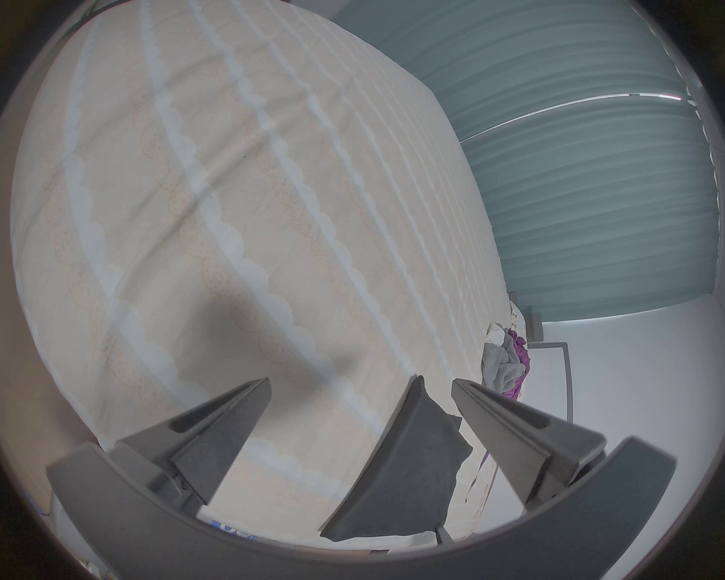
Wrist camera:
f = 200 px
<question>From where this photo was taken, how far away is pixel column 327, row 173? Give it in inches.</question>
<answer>6.8</answer>
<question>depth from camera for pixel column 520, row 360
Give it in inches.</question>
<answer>21.1</answer>
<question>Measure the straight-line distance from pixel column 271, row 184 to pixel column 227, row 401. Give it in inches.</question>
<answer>5.7</answer>
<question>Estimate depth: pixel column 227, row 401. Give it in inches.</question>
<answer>2.5</answer>
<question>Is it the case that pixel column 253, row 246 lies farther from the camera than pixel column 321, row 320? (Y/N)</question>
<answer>N</answer>
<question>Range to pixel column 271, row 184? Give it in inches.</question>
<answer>5.2</answer>
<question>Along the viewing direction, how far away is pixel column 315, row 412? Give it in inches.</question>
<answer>5.4</answer>
